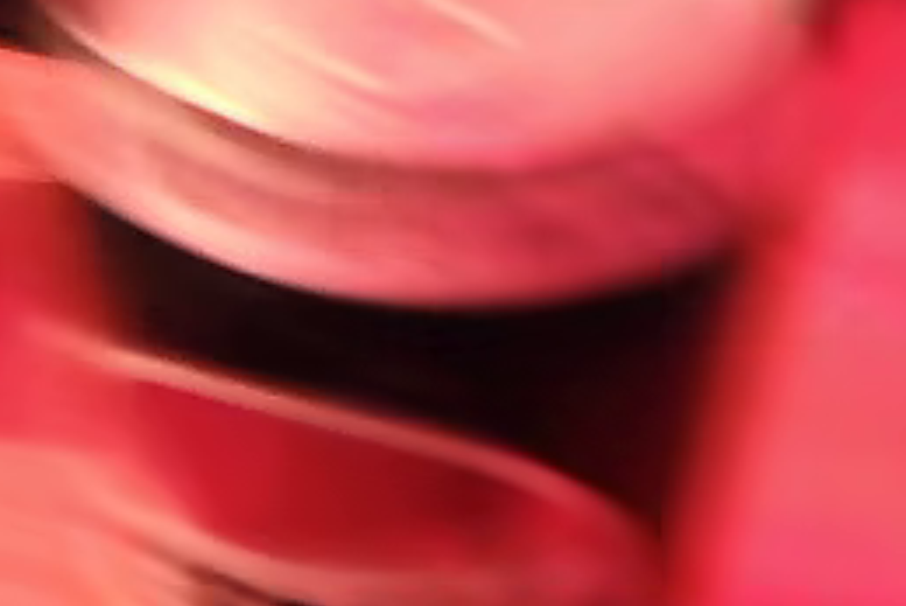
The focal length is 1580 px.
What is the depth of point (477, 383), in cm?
12.3
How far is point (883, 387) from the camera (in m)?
0.251
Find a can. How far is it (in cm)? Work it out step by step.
Position in the image: (428, 29)
Edges: (87, 232), (716, 367)
Apparent size = sqrt((716 - 87)**2 + (367 - 232)**2) = 643 px
Actual size ~ 5.5 cm
Distance = focal length * actual size / apparent size = 1580 * 5.5 / 643 = 13.5 cm
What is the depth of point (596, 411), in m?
0.129
